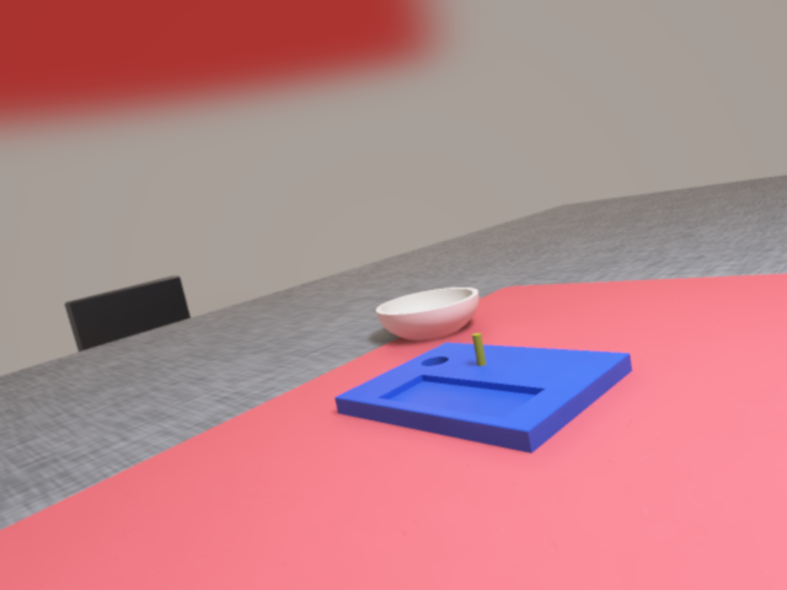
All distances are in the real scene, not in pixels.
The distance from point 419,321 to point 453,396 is 0.130 m.
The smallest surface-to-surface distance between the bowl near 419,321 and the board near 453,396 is 0.037 m.
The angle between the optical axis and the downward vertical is 80°.
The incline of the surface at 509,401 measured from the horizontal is 1°.
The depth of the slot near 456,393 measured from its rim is 0.004 m.
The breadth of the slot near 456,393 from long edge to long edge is 0.036 m.
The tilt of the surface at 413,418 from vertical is 1°.
